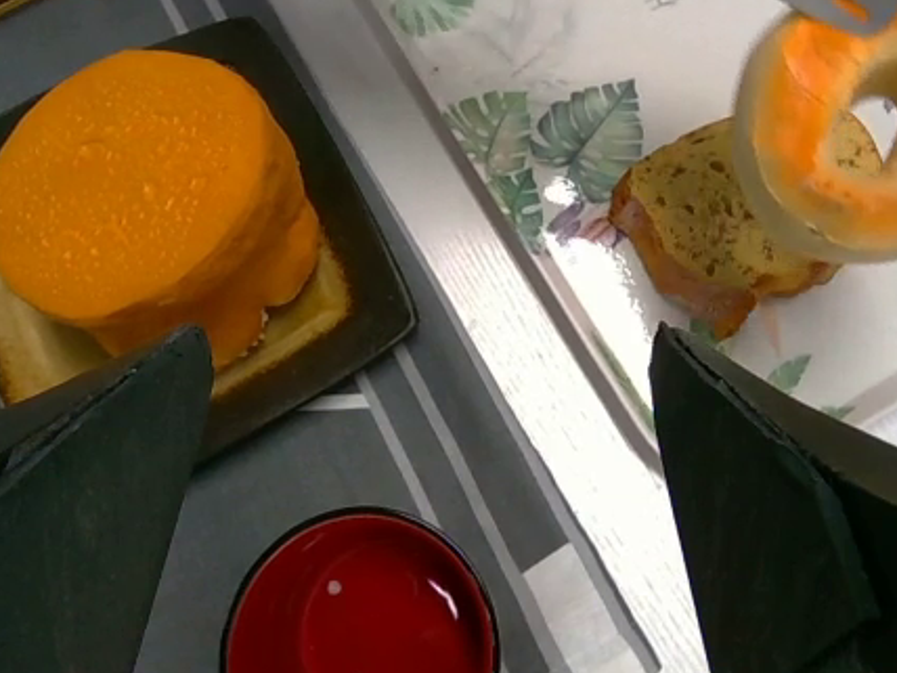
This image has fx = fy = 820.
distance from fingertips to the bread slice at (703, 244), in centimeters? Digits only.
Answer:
23.7
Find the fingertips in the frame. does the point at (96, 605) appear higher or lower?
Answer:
lower
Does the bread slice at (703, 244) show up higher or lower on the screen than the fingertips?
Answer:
higher
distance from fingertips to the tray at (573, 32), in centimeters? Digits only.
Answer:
31.2
